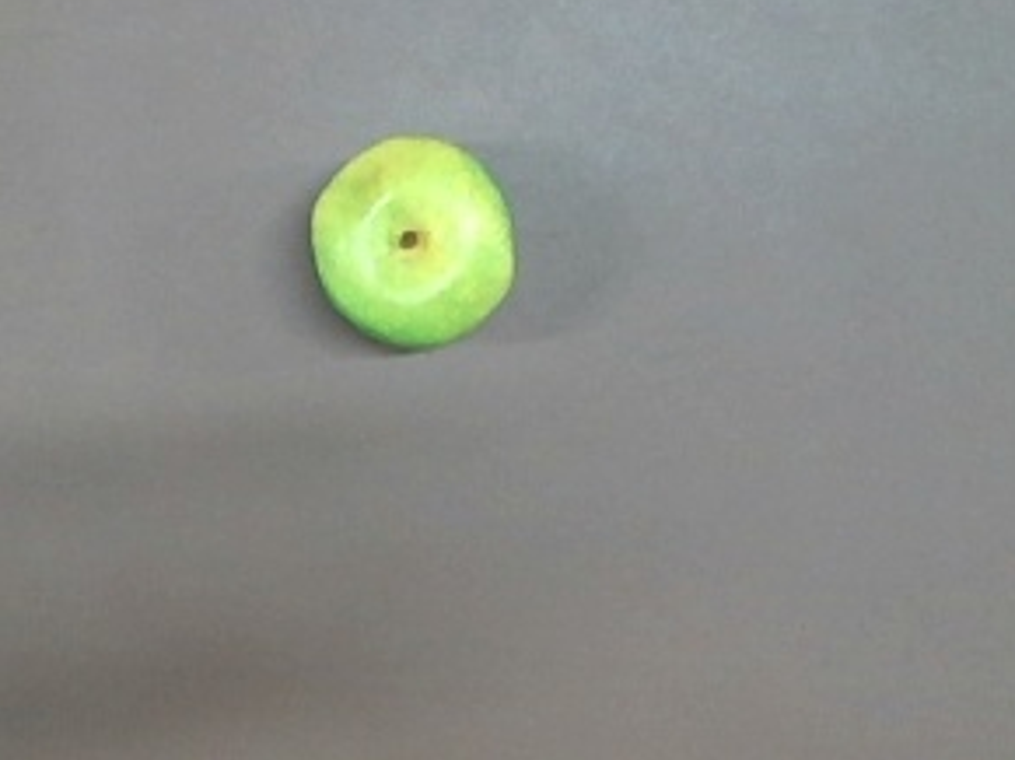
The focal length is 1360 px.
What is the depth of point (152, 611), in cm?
60.2
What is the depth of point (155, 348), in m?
0.574
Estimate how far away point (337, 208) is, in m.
0.499
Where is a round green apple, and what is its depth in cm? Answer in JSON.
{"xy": [414, 222], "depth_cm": 49.5}
